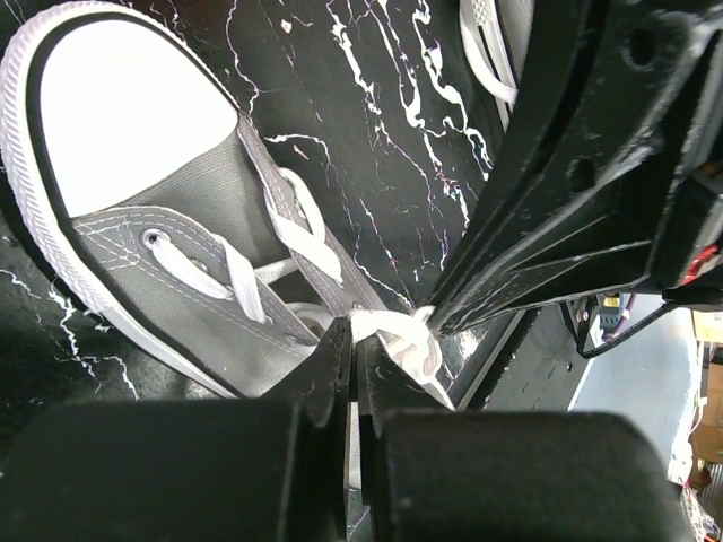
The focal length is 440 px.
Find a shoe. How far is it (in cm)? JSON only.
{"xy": [156, 203], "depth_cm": 14.8}
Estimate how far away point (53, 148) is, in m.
0.133
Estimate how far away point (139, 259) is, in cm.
15.1
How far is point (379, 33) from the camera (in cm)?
27.2
